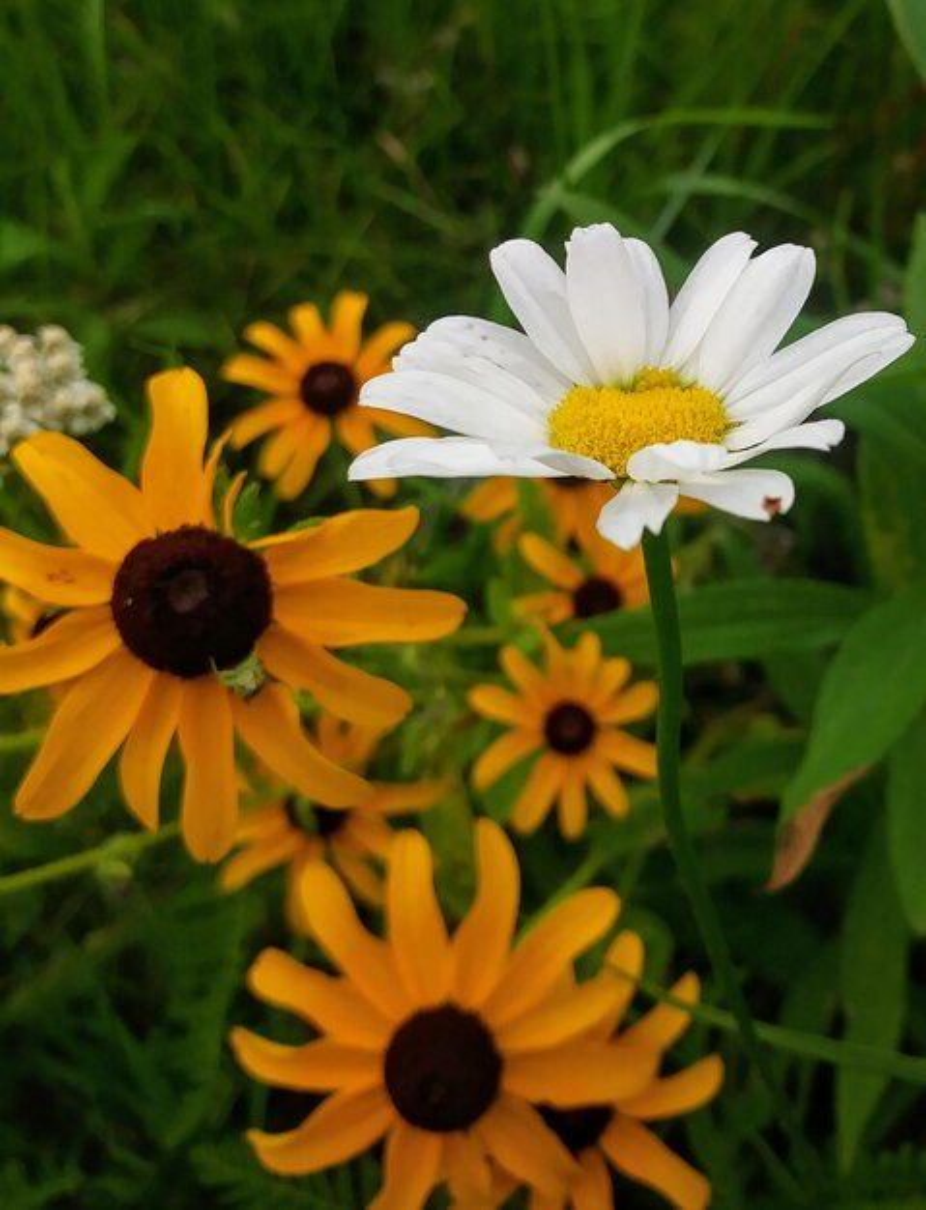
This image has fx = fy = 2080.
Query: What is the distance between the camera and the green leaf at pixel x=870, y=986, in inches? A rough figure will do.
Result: 14in
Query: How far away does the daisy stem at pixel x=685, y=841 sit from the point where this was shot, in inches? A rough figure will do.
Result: 10in
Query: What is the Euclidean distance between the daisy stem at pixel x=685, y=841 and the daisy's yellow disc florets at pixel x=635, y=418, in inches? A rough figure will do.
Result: 2in
